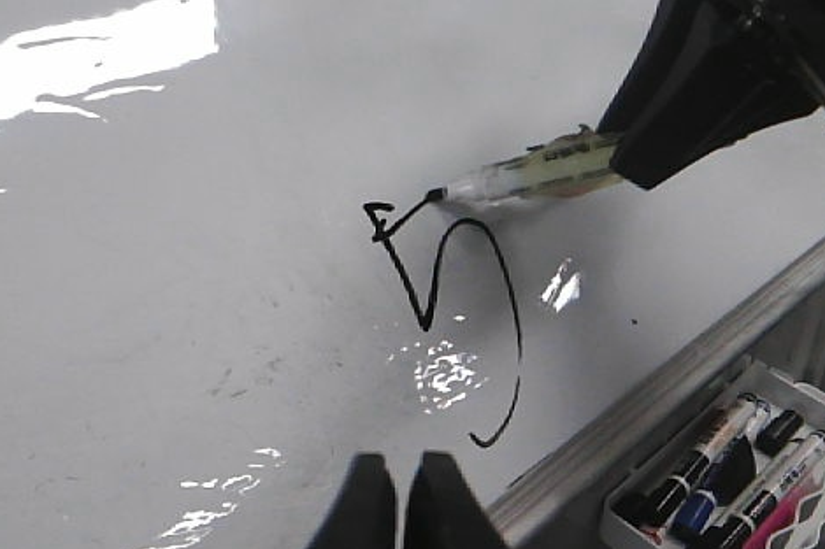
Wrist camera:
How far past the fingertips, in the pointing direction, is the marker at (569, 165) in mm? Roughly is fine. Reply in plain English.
The forward offset of the marker at (569, 165) from the gripper's fingertips along the tool axis is 240 mm.
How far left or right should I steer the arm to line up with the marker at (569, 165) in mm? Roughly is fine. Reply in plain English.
Laterally, the marker at (569, 165) lies away from the gripper tips by 71 mm right.
